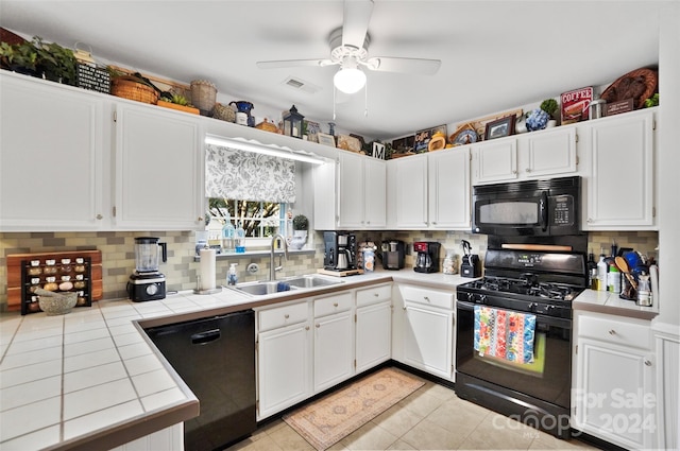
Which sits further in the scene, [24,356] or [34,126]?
[34,126]

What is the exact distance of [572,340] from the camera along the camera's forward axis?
81.5 inches

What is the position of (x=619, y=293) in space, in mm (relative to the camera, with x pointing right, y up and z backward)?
(1961, -476, -2191)

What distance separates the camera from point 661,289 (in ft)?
5.34

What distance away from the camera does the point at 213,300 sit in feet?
6.70

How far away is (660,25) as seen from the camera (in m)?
1.63

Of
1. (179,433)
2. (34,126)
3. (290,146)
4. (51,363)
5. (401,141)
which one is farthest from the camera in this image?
(401,141)

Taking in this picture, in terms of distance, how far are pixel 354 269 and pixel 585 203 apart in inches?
77.6

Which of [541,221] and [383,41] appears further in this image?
[541,221]

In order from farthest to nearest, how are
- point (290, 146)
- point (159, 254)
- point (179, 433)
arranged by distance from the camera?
point (290, 146)
point (159, 254)
point (179, 433)

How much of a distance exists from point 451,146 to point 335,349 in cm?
221

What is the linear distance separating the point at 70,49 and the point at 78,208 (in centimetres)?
98

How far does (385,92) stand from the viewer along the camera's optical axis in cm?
258

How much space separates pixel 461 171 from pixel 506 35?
131 cm

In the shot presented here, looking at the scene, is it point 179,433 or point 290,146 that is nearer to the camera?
point 179,433

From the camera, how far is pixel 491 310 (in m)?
2.37

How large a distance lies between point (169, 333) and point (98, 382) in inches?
30.9

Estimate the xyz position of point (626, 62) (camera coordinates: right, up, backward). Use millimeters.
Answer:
(1906, 1089, -2082)

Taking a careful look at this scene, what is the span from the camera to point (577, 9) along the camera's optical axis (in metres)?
1.58

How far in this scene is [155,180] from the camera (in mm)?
1974

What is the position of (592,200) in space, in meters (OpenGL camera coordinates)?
(1.84, 0.19, -2.28)

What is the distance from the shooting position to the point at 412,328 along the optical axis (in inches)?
115

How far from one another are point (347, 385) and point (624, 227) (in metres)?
2.40
